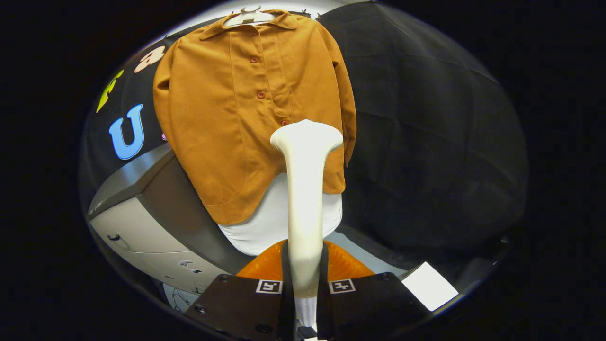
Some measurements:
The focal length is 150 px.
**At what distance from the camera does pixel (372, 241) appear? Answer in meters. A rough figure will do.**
About 1.02 m from the camera.

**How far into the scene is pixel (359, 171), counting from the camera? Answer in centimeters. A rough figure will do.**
It's 90 cm away.

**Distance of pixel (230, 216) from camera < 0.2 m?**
No.

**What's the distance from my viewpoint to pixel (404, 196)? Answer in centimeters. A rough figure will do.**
69 cm.

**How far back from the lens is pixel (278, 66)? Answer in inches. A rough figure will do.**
9 in or so.

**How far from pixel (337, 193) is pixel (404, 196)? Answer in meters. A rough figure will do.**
Roughly 0.52 m.

